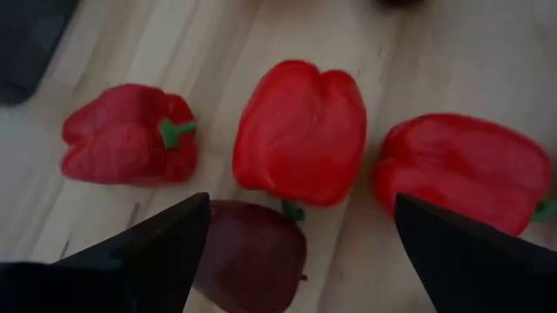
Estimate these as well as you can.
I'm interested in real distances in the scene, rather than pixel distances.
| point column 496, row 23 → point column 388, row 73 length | 4.0 in |
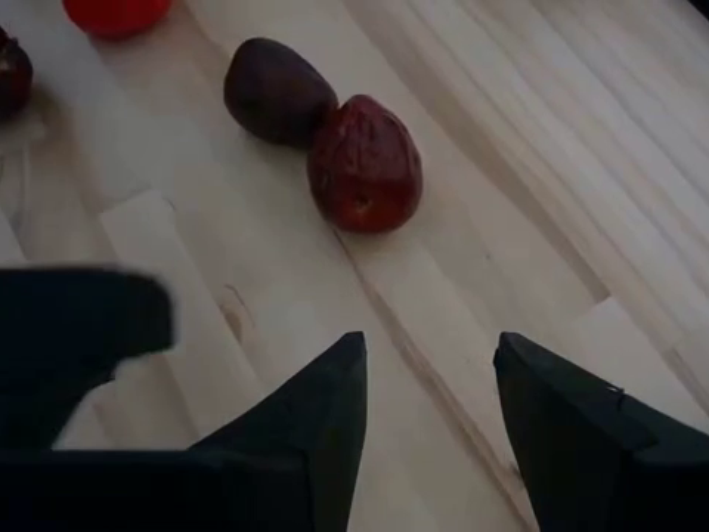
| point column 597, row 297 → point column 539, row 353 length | 10.6 in |
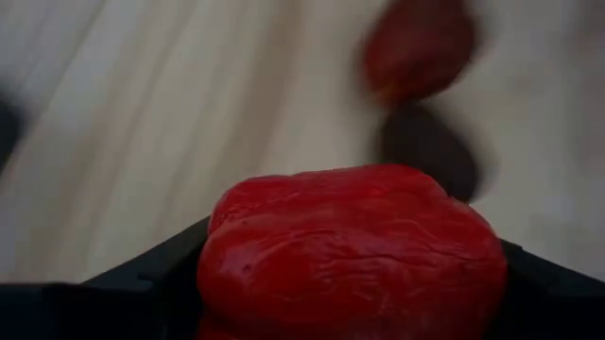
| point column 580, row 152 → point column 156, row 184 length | 13.9 in |
